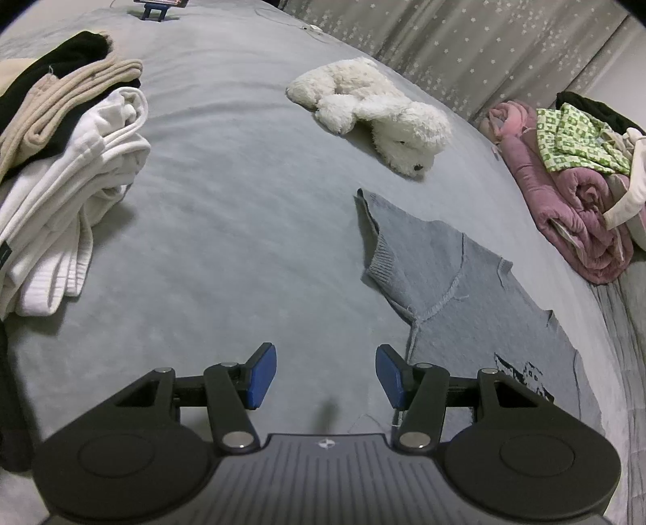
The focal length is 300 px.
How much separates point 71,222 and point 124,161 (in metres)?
0.055

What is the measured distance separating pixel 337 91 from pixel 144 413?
21.84 inches

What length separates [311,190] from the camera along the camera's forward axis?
31.6 cm

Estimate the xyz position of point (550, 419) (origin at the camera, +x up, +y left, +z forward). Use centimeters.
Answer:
(-3.6, -5.8, 5.5)

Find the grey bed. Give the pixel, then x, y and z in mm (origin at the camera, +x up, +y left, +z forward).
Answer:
(222, 202), at (68, 91, 249)

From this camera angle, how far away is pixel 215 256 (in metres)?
0.219

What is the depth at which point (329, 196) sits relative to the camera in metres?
0.328

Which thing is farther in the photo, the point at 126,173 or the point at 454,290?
the point at 454,290

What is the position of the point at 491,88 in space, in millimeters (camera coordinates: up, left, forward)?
(1467, -1268, 1701)

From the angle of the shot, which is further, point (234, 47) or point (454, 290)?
point (234, 47)

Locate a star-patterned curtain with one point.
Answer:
[485,40]

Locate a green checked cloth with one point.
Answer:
(577,141)

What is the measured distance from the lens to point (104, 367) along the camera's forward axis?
14.0 centimetres

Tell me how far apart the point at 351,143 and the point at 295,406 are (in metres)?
0.384

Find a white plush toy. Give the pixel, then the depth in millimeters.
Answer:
[376, 113], 393 millimeters

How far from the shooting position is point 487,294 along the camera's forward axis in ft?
1.238

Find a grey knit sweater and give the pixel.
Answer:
[464, 291]

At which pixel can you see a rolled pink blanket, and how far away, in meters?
(573, 202), 0.712 meters

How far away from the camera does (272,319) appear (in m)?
0.215

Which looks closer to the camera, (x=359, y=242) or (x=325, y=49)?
(x=359, y=242)

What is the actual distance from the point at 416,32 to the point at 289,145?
2.116 metres

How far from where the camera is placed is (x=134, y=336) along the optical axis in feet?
0.525

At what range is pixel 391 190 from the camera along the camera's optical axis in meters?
0.407
